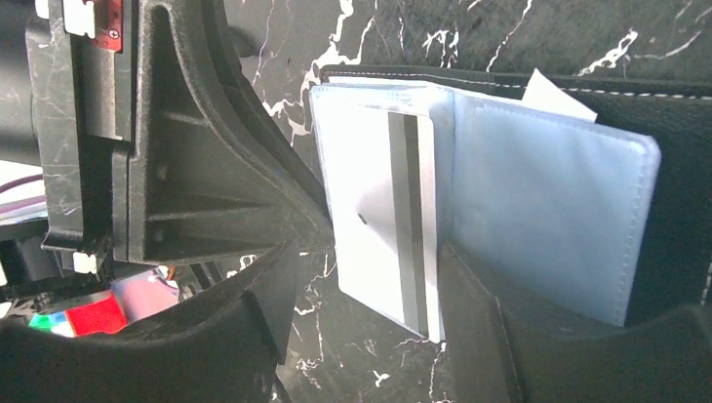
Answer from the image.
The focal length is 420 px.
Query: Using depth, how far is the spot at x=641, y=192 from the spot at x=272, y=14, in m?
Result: Around 0.19 m.
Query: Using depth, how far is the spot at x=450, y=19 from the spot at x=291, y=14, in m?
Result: Around 0.09 m.
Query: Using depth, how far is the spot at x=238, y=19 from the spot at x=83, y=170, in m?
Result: Around 0.15 m.
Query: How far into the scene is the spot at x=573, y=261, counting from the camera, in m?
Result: Maybe 0.11 m.
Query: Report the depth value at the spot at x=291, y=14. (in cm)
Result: Close to 20 cm.
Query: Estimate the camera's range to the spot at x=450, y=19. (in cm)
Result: 14 cm or so.
